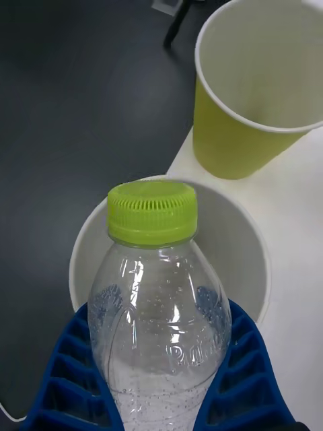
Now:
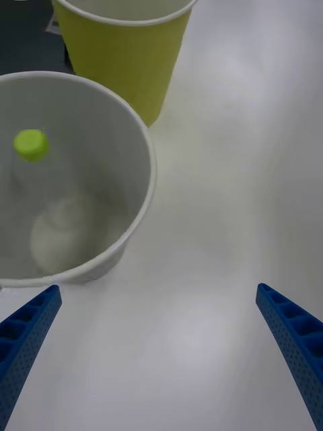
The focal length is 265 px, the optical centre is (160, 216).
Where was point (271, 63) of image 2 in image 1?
out of view
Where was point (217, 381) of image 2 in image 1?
out of view
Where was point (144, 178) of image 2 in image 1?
[252, 290]
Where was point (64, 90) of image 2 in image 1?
[199, 191]
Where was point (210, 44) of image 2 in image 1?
out of view
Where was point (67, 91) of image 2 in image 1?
[202, 192]
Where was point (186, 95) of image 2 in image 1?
[293, 148]
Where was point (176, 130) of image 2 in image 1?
[274, 186]
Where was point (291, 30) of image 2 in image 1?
out of view
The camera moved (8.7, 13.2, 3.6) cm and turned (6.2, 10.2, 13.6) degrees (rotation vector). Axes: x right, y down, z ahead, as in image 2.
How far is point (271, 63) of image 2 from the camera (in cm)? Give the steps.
Same point in image 1: out of view, so can't triangulate
Estimated depth ≈ 64.1 cm
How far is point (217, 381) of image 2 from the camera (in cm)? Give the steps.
Same point in image 1: out of view, so can't triangulate
Estimated depth ≈ 39.1 cm
